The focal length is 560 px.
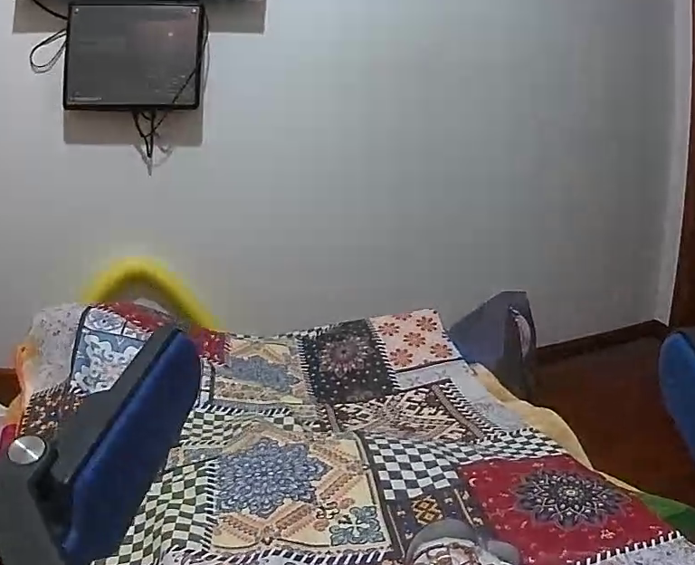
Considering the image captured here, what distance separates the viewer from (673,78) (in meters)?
1.925

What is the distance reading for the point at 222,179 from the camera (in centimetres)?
157.0

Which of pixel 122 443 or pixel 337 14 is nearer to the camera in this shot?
pixel 122 443

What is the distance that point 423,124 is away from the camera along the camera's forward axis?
1684mm

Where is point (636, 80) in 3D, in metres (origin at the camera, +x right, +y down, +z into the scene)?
(1.134, -0.771, 1.872)

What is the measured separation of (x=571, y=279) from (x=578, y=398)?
1.565 feet

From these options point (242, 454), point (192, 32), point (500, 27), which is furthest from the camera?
point (500, 27)

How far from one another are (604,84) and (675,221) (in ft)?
2.290

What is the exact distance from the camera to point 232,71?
148.3 centimetres

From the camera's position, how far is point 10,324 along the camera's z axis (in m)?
1.507

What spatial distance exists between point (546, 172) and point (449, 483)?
1554 millimetres

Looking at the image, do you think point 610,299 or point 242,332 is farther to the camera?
point 610,299

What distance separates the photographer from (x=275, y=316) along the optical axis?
173.7cm

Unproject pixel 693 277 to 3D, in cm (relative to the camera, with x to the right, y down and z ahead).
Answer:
(141.3, 3.2, 198.9)

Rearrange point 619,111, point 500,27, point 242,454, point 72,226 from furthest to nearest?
point 619,111
point 500,27
point 72,226
point 242,454

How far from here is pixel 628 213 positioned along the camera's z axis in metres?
2.042

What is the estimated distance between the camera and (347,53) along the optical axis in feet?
5.103

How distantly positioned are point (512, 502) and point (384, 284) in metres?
1.304

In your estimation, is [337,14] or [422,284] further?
[422,284]

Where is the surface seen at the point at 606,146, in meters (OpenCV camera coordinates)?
(0.986, -0.500, 1.914)

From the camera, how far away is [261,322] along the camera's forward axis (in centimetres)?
173.0

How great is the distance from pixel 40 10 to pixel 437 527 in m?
1.574

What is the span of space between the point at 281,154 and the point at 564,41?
3.550 ft
